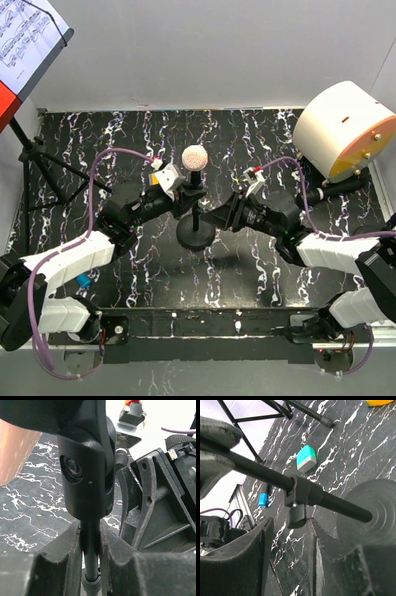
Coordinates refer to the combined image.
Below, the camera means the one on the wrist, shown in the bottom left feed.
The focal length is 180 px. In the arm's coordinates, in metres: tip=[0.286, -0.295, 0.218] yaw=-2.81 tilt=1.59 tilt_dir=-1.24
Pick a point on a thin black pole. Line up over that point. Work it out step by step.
Thin black pole: pixel (91, 541)
Spot straight below the gripper: (92, 587)
Gap right in the image ~ 0.001 m
Gap up in the image ~ -0.034 m (measured in the arm's xy plane; from this camera angle, the point appears above the landing spot)
Image right, in the arm's axes = (cos(yaw), sin(yaw)) = (cos(-2.81), sin(-2.81)) = (-0.946, -0.326)
Image up, in the arm's axes = (-sin(yaw), cos(yaw)) = (0.326, -0.946)
Move = gap right * image right + gap up * image up = 0.001 * (-0.946, -0.326) + (-0.034) * (0.326, -0.946) = (-0.012, 0.032) m
Goal = tip + move = (0.286, -0.295) + (-0.012, 0.032) = (0.274, -0.263) m
Length of the move = sqrt((-0.012)**2 + 0.032**2) = 0.034 m
Lined up before the move (within 0.02 m)? 0.034 >= 0.02, so no
